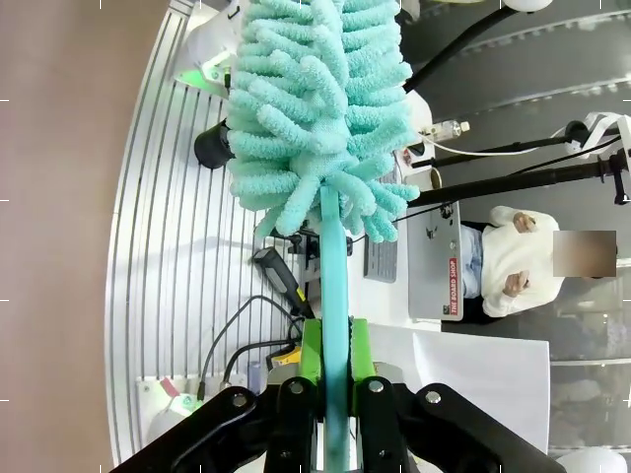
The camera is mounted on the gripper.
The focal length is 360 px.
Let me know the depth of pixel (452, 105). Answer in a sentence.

The camera is 2.6 meters from pixel (452, 105).

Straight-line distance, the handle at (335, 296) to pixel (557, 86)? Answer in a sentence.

It comes to 2.7 meters.

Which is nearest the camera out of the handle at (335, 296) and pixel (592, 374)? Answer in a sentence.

The handle at (335, 296) is closer to the camera.

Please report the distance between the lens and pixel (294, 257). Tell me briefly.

Roughly 0.8 meters.

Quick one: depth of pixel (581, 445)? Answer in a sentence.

It's roughly 1.6 meters from the lens.

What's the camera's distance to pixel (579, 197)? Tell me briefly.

Somewhere near 1.9 meters.

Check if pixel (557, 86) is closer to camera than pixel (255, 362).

no

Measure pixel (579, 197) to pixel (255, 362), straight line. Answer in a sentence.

My estimate is 2.2 meters.

